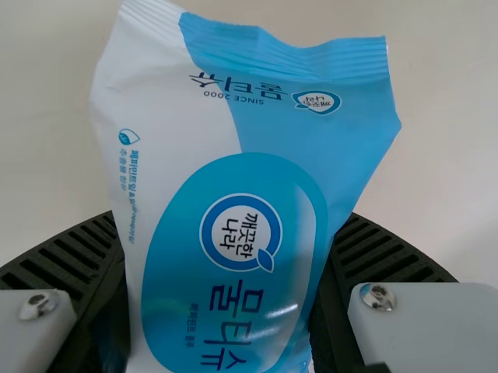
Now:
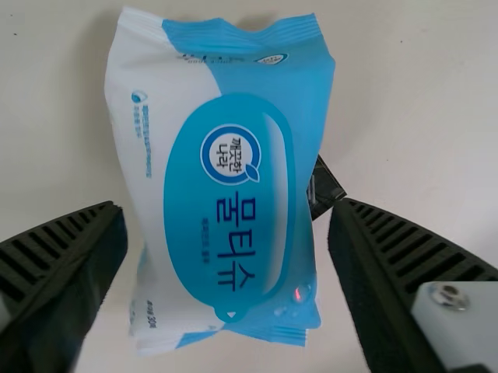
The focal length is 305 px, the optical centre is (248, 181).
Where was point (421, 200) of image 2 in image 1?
[422, 200]
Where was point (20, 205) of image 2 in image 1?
[98, 172]
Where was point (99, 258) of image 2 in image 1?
on the gripper
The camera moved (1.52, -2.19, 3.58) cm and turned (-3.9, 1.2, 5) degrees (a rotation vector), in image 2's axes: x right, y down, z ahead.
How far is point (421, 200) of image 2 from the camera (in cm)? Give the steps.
In image 1: (422, 200)
Lens distortion: small
Corrected for the turn = (422, 200) rotated by (3.9, -1.2, -5) degrees = (414, 164)
Disparity in y = 164 - 200 = -36 px
Pixels from centre = 164 - 181 = -17 px
Depth = (focal length * move down - pixels from centre * move ahead) / disparity = (305 * (-2.19) - (-17) * 3.58) / (-36) = (-667.95 - (-60.86)) / (-36) = -607.09 / (-36) = 16.9 cm
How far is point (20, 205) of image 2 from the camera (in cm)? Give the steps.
In image 1: (98, 172)
Lens distortion: small
Corrected for the turn = (98, 172) rotated by (3.9, -1.2, -5) degrees = (88, 165)
Disparity in x = 88 - 20 = 68 px
Pixels from centre = 88 - 248 = -160 px
Depth = (focal length * move right - pixels from centre * move ahead) / disparity = (305 * 1.52 - (-160) * 3.58) / 68 = (463.6 - (-572.8)) / 68 = 1036.4 / 68 = 15.2 cm
